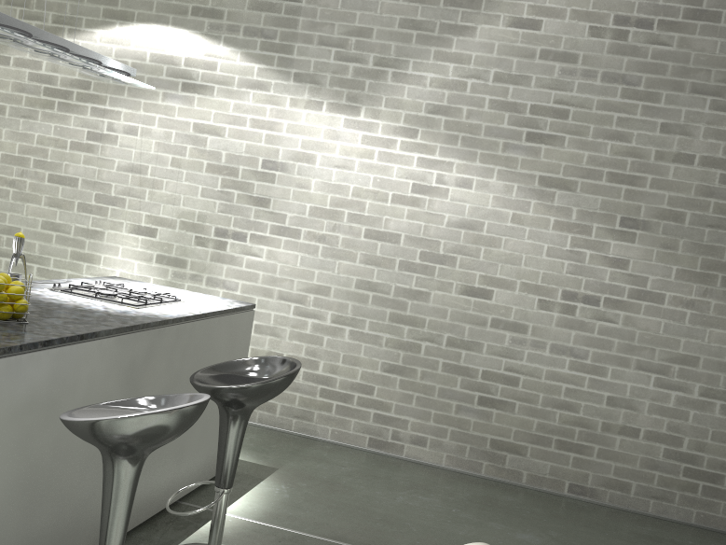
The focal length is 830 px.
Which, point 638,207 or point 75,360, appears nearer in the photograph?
point 75,360

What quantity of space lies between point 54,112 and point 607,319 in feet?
13.7

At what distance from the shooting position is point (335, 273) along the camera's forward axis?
5657mm

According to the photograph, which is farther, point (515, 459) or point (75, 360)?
point (515, 459)

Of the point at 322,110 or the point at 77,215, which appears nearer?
the point at 322,110

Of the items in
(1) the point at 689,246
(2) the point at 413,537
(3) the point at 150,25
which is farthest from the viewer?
(3) the point at 150,25

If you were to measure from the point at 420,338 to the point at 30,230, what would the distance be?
9.94 ft

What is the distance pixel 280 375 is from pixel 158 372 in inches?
23.4

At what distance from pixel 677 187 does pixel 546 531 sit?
2252 mm

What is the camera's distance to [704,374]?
510 centimetres

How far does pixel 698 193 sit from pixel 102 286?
3548mm

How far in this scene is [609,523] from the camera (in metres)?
4.93

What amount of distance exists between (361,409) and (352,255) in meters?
1.05

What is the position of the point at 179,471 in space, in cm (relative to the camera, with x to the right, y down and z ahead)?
(-91, 99, 411)

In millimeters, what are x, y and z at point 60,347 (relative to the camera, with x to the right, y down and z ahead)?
(-1065, 265, 2937)

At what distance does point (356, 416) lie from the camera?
5648 mm

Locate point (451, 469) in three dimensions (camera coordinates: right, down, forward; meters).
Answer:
(0.59, 1.32, 5.48)

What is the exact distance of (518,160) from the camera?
534 centimetres

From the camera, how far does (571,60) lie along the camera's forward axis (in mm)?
5245

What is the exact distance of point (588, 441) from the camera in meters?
5.28

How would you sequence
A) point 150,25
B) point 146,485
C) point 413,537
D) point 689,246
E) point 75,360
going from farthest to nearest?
point 150,25 > point 689,246 > point 413,537 > point 146,485 > point 75,360

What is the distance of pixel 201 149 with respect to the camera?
5.87 meters

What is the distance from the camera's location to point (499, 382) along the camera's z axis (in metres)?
5.40
